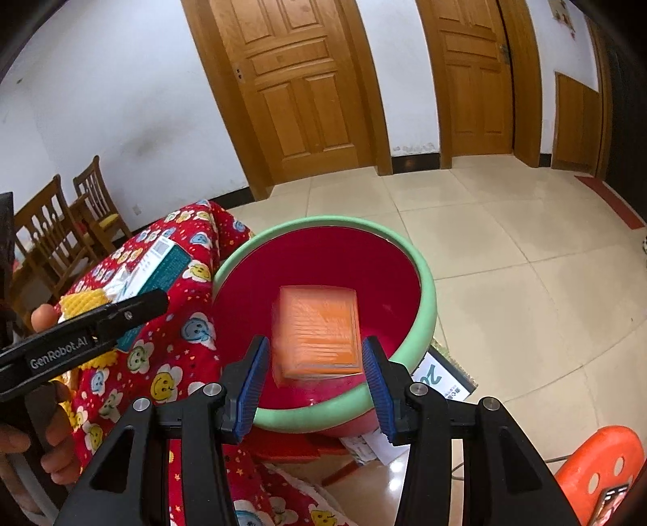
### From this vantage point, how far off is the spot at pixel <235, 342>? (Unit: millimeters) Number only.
286

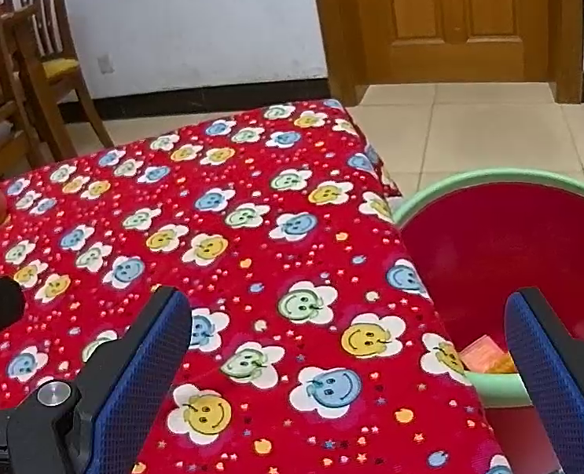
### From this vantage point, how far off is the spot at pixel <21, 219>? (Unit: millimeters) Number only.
504

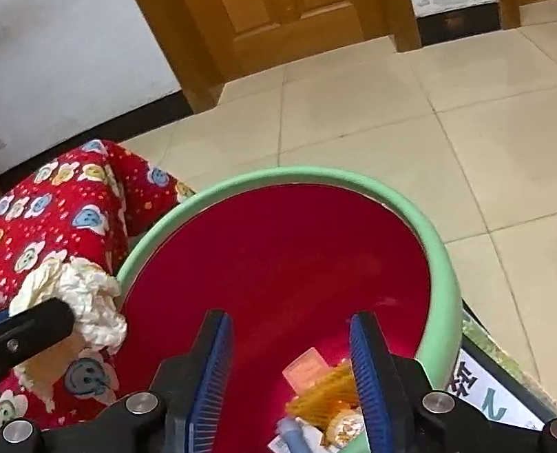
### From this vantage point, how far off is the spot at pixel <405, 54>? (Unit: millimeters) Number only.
1488

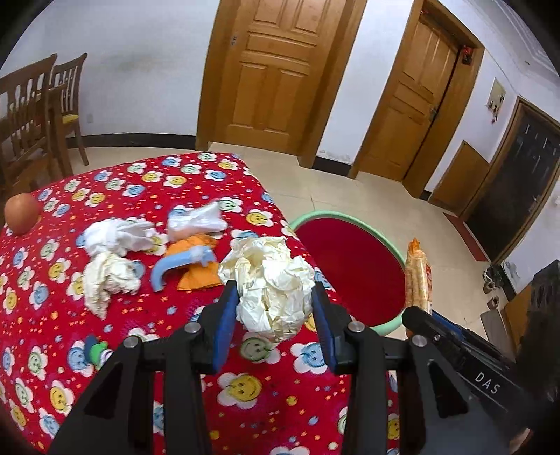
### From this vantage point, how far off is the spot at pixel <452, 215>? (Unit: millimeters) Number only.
2115

